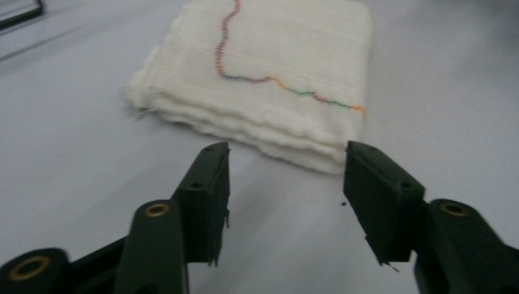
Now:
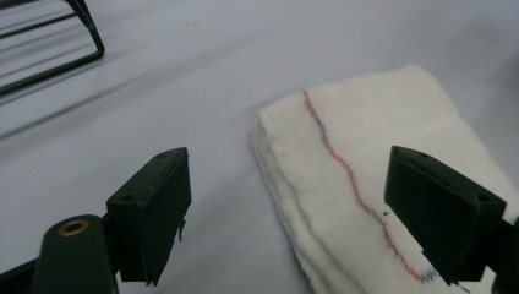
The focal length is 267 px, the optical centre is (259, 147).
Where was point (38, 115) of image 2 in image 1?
out of view
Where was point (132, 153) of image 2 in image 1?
[73, 84]
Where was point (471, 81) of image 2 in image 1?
[391, 11]
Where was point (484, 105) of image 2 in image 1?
[401, 29]
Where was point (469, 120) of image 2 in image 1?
[386, 41]
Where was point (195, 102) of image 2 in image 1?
[130, 42]
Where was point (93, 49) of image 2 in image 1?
[36, 7]
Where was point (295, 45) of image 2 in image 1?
out of view
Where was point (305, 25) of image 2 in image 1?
out of view
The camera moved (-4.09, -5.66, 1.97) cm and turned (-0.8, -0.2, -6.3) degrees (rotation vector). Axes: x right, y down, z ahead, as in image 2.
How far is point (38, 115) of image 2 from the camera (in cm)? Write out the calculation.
Match in image 1: out of view, so can't triangulate
Depth ~ 14.3 cm
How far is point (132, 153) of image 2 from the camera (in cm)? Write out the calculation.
Match in image 1: (73, 84)
Lens distortion: small
Corrected for the turn = (73, 84) rotated by (0.8, 0.2, 6.3) degrees = (82, 60)
Disparity in y = 60 - 153 = -93 px
Pixels from centre = 60 - 147 = -87 px
Depth = (focal length * move down - pixels from centre * move ahead) / disparity = (267 * (-5.66) - (-87) * 1.97) / (-93) = (-1511.22 - (-171.39)) / (-93) = -1339.83 / (-93) = 14.4 cm
